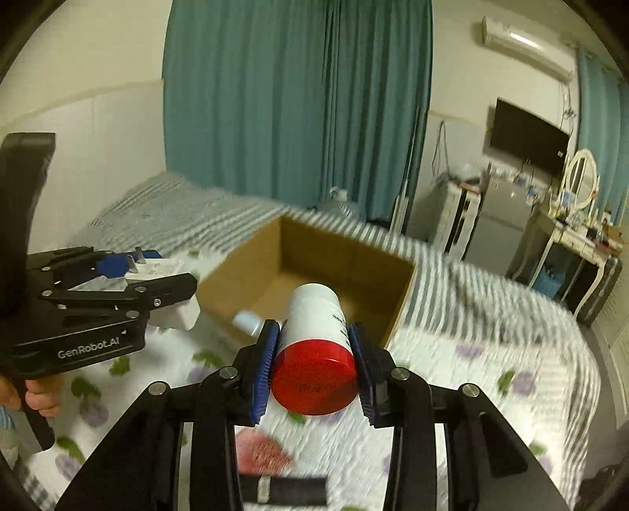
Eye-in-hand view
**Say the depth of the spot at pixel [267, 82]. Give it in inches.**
About 47.5 inches.

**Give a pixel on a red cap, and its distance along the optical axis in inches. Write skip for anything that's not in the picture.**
[314, 342], 3.5 inches

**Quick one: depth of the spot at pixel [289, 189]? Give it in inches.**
About 73.8 inches from the camera.

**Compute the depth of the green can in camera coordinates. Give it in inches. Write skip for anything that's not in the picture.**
skip

